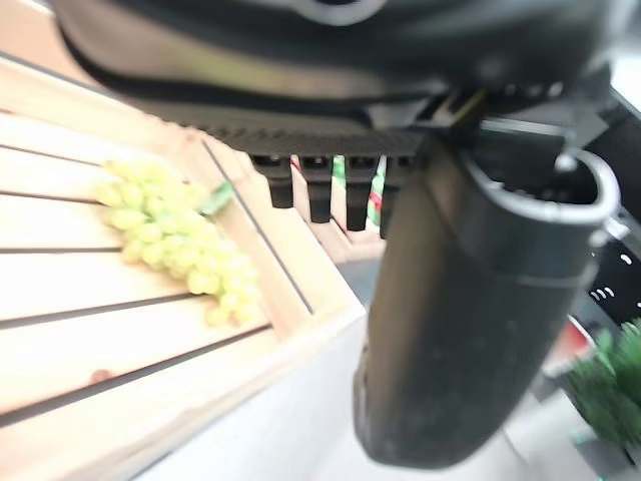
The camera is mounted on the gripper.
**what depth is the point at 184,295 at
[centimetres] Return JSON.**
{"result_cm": 35.3}

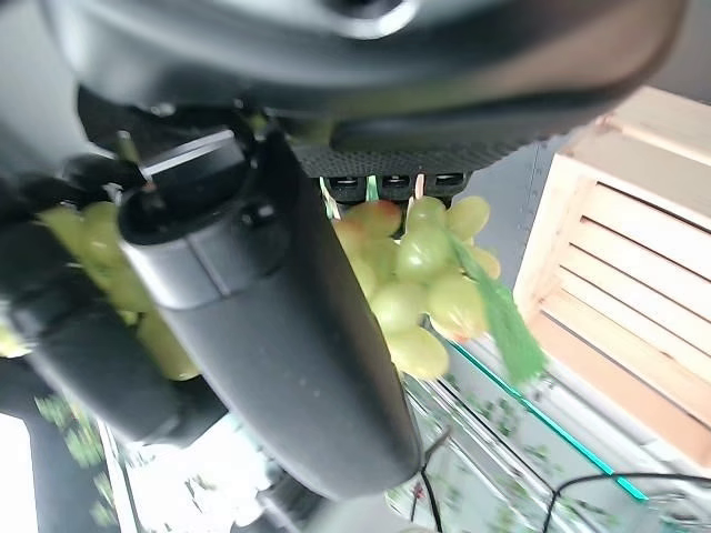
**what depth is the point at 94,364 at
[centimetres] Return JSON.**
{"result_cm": 12.2}

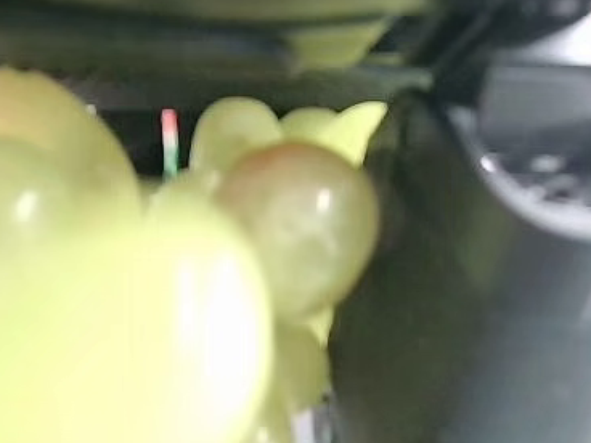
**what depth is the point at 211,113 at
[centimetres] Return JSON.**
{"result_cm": 9.0}

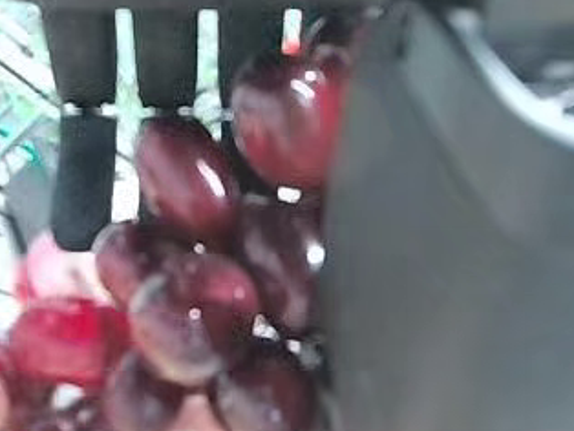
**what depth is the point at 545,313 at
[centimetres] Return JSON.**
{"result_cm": 6.0}

